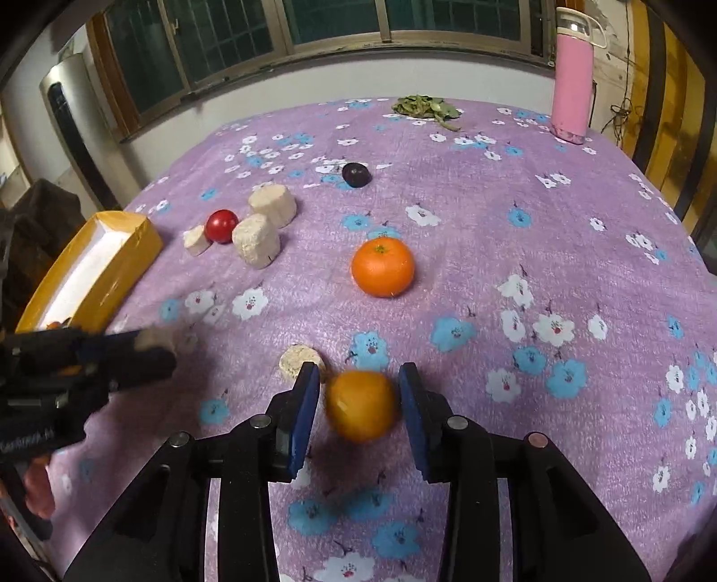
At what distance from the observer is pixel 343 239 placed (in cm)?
19.5

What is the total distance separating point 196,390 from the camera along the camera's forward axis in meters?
0.139

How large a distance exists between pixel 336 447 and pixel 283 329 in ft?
0.245

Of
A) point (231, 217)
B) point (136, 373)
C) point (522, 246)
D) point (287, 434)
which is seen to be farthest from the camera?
point (231, 217)

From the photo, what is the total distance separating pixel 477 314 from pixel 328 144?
293 millimetres

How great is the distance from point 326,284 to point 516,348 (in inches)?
4.66

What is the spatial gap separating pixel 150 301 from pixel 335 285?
0.171 m

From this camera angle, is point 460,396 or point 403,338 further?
point 403,338

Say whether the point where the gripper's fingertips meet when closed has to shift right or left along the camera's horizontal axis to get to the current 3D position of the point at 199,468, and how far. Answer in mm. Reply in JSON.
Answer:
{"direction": "left", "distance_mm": 49}

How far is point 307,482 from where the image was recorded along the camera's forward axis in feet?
0.342

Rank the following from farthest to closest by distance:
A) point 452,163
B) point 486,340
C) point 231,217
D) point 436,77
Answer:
point 436,77
point 452,163
point 231,217
point 486,340

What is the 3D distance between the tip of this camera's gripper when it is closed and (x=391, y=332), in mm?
30

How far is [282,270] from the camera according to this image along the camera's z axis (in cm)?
18.5

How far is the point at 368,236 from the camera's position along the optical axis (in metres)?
0.193

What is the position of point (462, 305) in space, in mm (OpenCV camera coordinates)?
(60, 4, 148)

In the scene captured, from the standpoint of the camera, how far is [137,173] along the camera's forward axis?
1407mm

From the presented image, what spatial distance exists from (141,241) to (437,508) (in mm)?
317

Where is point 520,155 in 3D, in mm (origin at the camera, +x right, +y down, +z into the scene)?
(197, -173, 255)

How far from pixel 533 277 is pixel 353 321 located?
120 millimetres

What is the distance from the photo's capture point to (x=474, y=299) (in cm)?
15.0

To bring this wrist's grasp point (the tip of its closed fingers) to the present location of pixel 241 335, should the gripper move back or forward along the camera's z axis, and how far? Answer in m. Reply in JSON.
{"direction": "forward", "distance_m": 0.029}

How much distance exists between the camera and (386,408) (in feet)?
0.349

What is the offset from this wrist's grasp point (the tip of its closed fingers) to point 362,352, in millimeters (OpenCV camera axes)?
(2, -9, 12)

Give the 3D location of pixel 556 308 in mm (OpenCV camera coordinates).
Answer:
(123, 6, 136)

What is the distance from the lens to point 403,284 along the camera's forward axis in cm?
14.6

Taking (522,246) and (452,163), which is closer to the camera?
(522,246)
